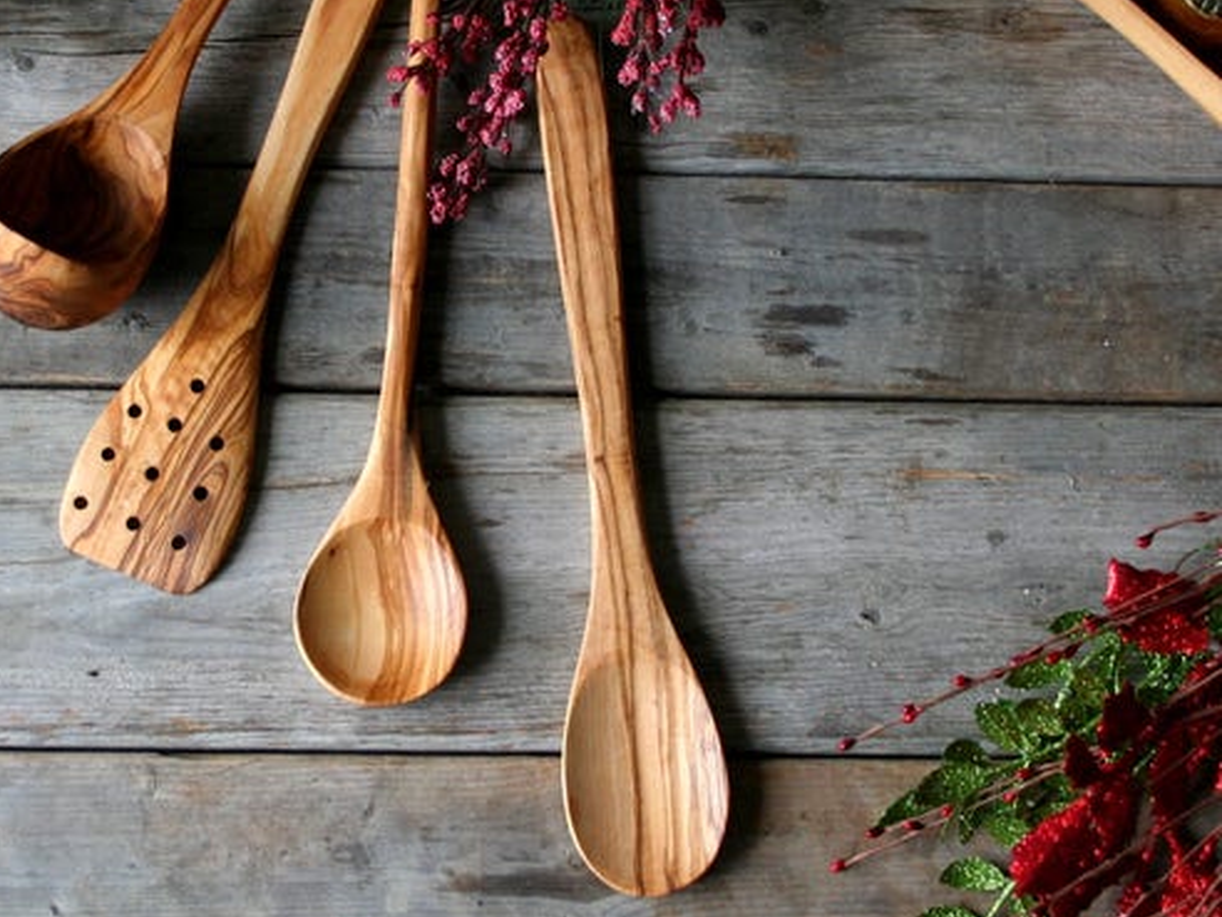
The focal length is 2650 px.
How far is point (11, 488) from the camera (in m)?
0.974
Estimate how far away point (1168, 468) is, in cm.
98.5
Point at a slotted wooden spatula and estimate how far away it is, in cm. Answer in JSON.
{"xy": [214, 341], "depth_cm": 96.9}
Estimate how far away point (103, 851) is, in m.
0.958
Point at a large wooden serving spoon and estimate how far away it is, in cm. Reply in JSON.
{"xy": [629, 622], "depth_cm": 95.9}
